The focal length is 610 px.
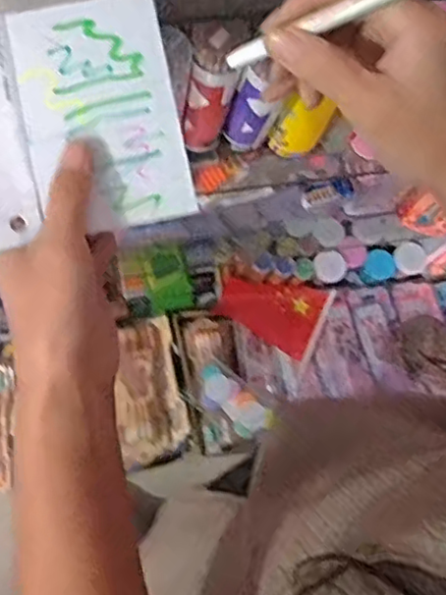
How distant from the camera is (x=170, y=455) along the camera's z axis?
1.226 metres

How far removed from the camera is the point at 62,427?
0.291 m

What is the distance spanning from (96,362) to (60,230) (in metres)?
0.067

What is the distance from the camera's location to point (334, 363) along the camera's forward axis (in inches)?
47.72

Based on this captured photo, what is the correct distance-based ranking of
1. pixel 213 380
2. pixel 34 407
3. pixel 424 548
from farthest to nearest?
pixel 213 380 > pixel 34 407 > pixel 424 548

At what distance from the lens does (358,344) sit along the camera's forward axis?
4.001ft

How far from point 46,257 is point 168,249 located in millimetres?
850

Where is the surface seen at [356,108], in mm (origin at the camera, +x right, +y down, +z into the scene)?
(59, -85, 270)

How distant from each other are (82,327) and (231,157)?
53.2 centimetres

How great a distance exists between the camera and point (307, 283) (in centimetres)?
120.3

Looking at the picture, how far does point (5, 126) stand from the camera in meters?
0.297

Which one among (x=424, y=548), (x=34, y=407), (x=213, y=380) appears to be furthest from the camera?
(x=213, y=380)

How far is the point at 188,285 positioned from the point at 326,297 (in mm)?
269

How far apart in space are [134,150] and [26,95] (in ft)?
0.210

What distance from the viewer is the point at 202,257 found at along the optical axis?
1161 millimetres

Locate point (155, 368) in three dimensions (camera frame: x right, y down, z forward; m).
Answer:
(-0.131, 0.126, 1.190)

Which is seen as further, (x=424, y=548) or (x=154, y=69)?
(x=154, y=69)

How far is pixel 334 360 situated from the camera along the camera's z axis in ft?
3.978

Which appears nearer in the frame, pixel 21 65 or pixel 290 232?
pixel 21 65

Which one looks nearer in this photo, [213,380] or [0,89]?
[0,89]

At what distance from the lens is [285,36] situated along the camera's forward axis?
26.6 cm

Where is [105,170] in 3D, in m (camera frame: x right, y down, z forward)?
(-0.061, -0.066, 0.308)

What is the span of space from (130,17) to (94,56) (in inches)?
1.13
